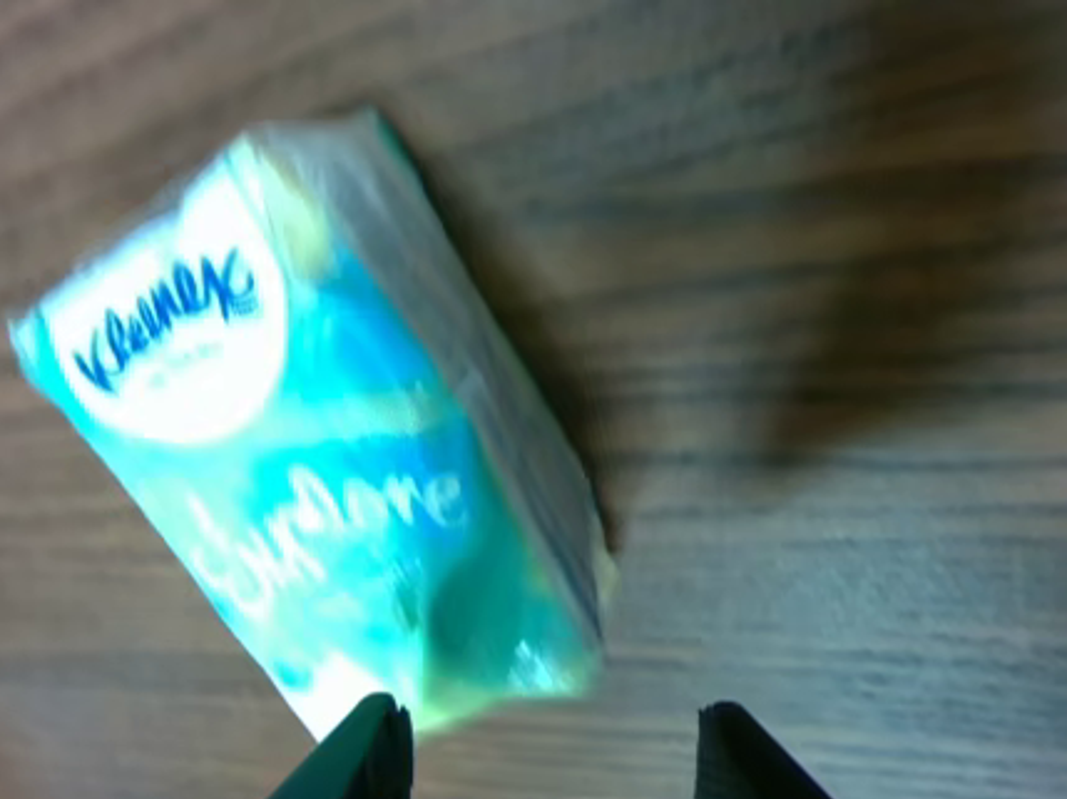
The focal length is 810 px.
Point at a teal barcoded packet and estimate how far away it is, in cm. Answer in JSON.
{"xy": [269, 357], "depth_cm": 8.8}
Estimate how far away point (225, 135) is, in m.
0.108
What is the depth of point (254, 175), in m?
0.083
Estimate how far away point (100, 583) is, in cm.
16.2
